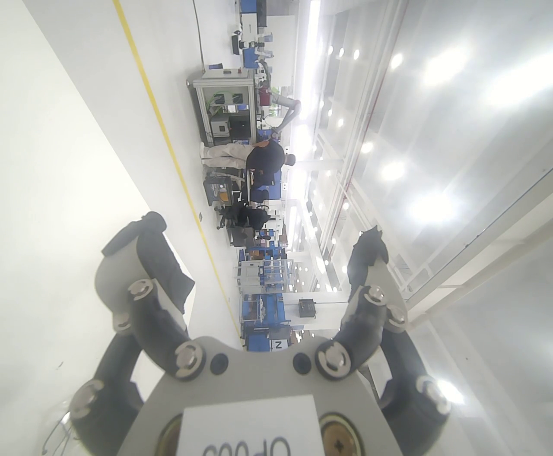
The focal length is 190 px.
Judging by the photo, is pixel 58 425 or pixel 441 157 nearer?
pixel 58 425

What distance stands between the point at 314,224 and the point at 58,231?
270.32 inches

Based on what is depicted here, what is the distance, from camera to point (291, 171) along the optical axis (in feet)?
19.684

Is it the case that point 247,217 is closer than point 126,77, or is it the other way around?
point 126,77

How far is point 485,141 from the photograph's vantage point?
2599 mm

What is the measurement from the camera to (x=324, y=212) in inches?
262.38

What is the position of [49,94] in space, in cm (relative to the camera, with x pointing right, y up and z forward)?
(-35.1, 21.3, 31.2)

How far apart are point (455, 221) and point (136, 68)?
15.322 feet

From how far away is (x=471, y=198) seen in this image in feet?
9.474

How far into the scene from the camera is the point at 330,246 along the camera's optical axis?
6.807 metres

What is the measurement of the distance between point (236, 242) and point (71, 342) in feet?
16.369

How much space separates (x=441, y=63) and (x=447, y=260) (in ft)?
10.497

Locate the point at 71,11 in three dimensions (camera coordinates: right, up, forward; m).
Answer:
(-1.111, 1.228, 1.102)

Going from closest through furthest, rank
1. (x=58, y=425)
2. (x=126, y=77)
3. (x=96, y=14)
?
(x=58, y=425), (x=96, y=14), (x=126, y=77)

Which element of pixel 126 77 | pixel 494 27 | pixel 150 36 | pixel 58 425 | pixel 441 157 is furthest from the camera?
pixel 441 157

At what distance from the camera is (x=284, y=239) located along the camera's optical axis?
646.7cm

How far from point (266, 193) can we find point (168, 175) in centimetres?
242.3

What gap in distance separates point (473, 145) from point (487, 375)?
12.536ft

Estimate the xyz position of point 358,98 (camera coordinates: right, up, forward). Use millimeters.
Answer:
(2259, 3124, 4698)

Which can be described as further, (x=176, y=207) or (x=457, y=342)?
(x=457, y=342)

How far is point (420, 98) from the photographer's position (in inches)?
132.62

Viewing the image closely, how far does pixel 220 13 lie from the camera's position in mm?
4245

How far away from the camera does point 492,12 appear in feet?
7.611
